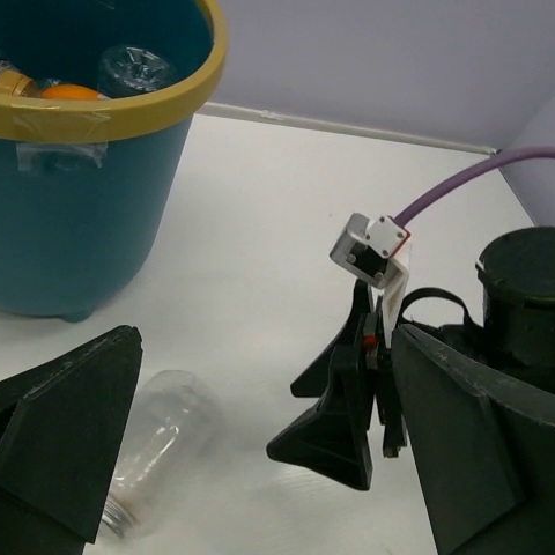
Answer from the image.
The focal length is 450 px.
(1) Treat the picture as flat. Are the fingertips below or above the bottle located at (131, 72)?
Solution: Below
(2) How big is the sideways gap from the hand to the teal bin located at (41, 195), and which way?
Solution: Left: 13.8 centimetres
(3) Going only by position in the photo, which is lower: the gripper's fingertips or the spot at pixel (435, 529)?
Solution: The spot at pixel (435, 529)
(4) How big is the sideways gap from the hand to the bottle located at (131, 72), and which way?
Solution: Left: 11.2 centimetres
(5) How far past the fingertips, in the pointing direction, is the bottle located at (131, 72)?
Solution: 26.6 centimetres
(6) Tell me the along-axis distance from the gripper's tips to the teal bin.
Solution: 12.7 centimetres
